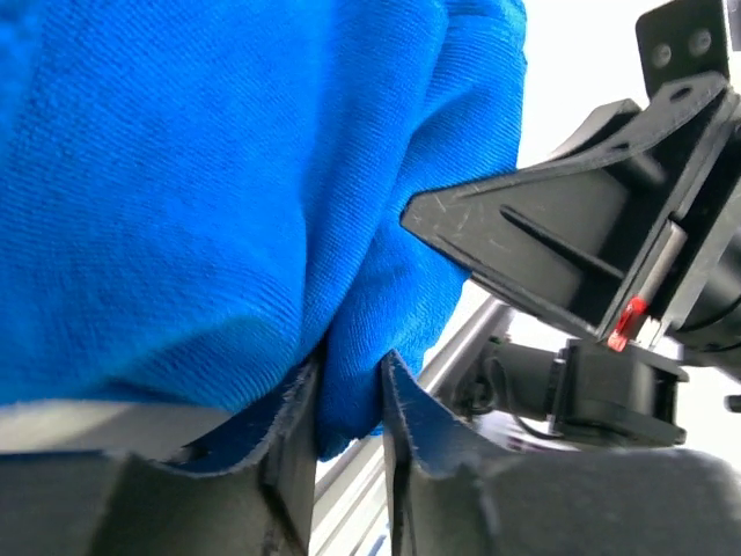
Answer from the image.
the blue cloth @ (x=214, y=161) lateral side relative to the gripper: left
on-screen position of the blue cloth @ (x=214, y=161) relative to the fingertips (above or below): above
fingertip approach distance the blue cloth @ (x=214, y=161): 11 mm
